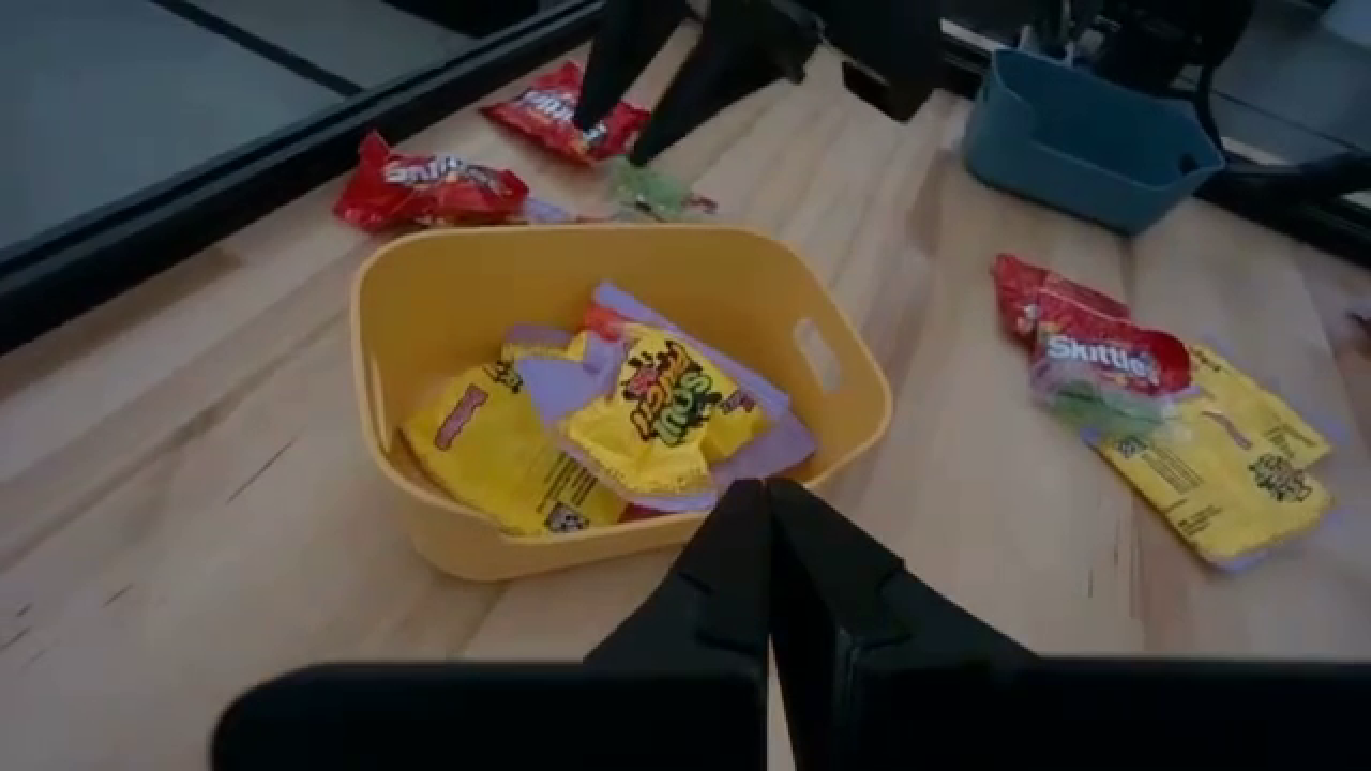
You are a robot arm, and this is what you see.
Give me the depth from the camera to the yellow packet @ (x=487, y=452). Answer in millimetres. The yellow packet @ (x=487, y=452) sits about 221 mm away.
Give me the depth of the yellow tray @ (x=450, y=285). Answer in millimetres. The yellow tray @ (x=450, y=285) sits about 225 mm away.
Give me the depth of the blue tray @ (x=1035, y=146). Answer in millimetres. The blue tray @ (x=1035, y=146) sits about 443 mm away.
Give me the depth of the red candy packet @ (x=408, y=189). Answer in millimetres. The red candy packet @ (x=408, y=189) sits about 299 mm away.
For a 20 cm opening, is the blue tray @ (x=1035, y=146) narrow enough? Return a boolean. true
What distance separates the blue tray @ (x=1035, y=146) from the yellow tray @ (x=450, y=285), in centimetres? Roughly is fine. Approximately 39 cm.
